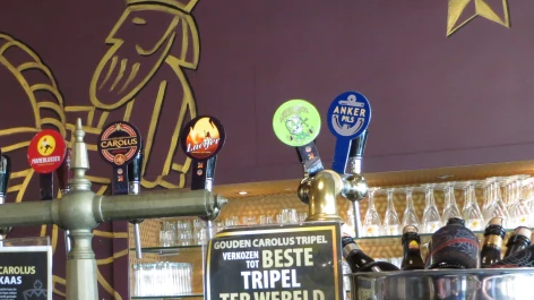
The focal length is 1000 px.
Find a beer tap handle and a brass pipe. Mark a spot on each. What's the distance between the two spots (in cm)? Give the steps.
Beer tap handle: at (203, 153), depth ≈ 159.7 cm
Brass pipe: at (84, 264), depth ≈ 156.5 cm
Gap in the image plane ≈ 25.7 cm
Depth gap = 159.7 - 156.5 = 3.2 cm
Straight-line distance = √(gap in the image plane² + depth gap²) = √(25.7² + 3.2²) = 25.9 cm
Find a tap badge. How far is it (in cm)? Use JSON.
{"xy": [296, 122], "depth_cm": 153.8}
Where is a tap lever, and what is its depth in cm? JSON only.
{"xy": [347, 125], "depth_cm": 157.7}
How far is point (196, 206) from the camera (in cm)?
150.4
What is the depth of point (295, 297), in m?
1.338
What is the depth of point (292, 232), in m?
1.357
